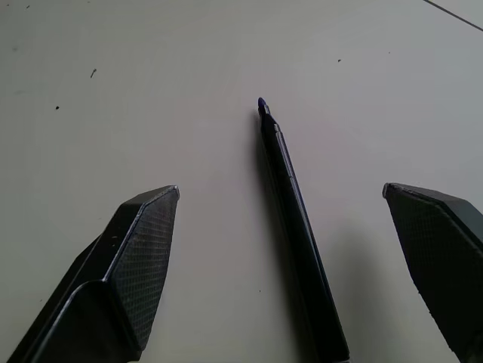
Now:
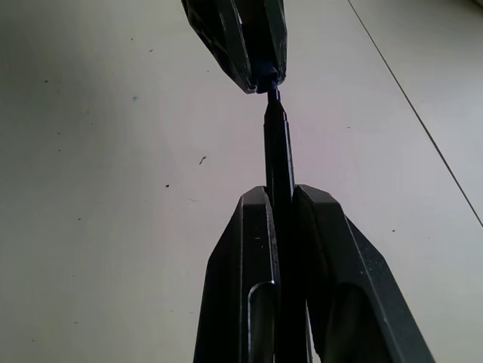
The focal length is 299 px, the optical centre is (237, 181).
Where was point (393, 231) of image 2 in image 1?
[340, 58]
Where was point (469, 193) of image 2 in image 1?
out of view
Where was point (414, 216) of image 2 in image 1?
[364, 38]
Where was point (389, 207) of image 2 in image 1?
[328, 40]
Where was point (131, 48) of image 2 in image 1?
[11, 10]
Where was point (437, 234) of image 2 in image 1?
[400, 45]
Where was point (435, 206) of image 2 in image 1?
[388, 21]
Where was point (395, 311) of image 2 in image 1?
on the gripper
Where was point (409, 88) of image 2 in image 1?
out of view
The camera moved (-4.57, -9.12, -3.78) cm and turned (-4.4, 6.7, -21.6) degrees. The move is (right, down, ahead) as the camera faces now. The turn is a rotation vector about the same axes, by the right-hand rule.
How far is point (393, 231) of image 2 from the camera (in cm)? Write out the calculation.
Same point in image 1: (340, 58)
Lens distortion: small
Without the rotation = (340, 58) rotated by (4.4, -6.7, 21.6) degrees = (347, 77)
Parallax in y = 77 - 231 = -154 px
Pixels from centre = 77 - 181 = -104 px
Depth = (focal length * move down - pixels from centre * move ahead) / parallax = (299 * (-9.12) - (-104) * (-3.78)) / (-154) = (-2726.88 - 393.12) / (-154) = -3120 / (-154) = 20.3 cm
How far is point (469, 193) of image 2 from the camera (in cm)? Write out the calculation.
Same point in image 1: out of view, so can't triangulate
Estimated depth: about 23.0 cm
